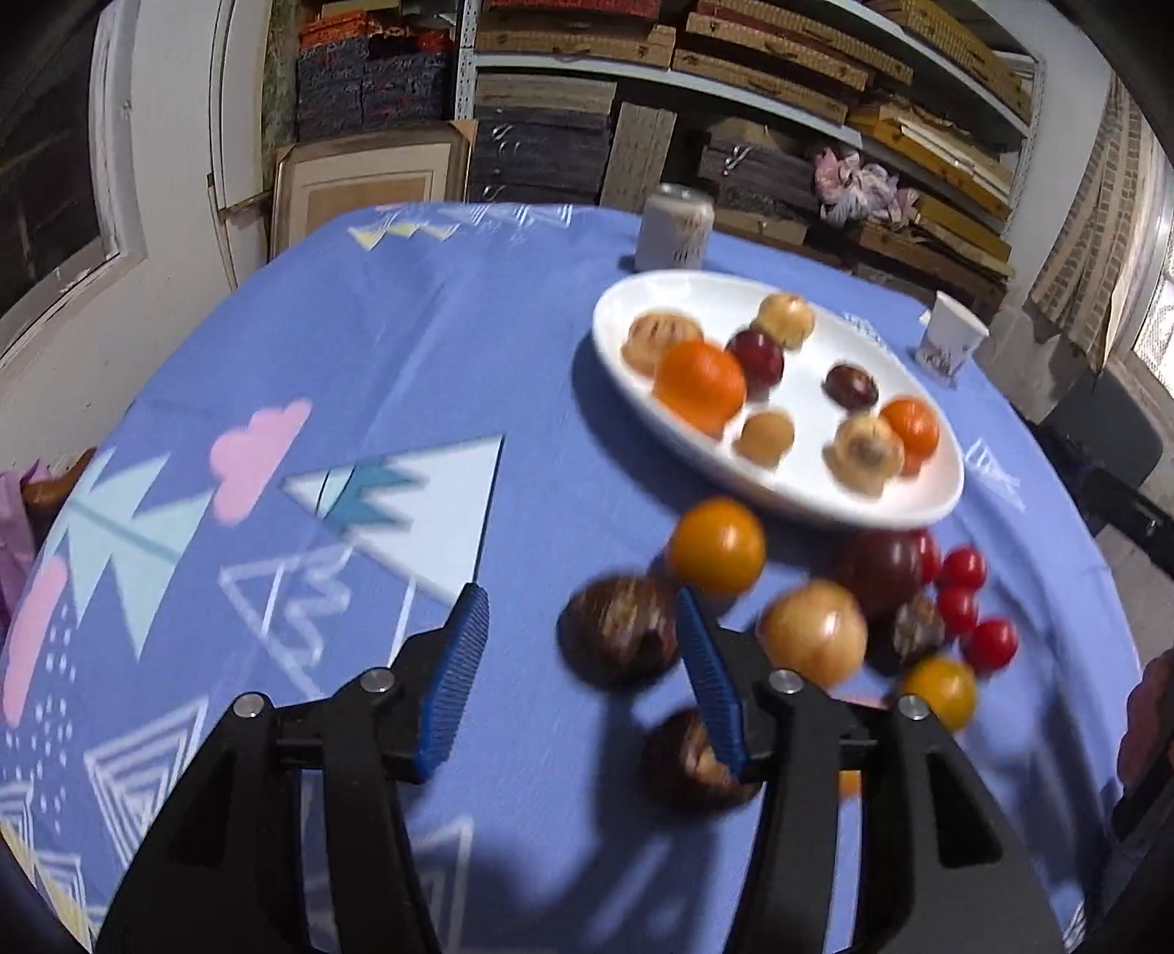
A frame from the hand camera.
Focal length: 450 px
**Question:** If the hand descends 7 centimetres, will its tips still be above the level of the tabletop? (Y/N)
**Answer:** N

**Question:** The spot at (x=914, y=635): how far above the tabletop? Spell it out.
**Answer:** two centimetres

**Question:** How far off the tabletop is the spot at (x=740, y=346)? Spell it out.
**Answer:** four centimetres

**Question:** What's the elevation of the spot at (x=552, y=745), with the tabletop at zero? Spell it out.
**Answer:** zero centimetres

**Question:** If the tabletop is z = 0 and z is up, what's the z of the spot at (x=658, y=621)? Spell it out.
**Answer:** two centimetres

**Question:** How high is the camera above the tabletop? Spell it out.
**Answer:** fifteen centimetres

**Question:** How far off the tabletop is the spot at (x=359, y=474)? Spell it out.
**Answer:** zero centimetres

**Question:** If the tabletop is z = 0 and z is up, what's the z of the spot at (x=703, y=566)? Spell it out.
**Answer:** three centimetres

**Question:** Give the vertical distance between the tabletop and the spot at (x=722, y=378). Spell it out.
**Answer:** four centimetres

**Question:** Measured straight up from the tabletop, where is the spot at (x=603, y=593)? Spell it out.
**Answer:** two centimetres

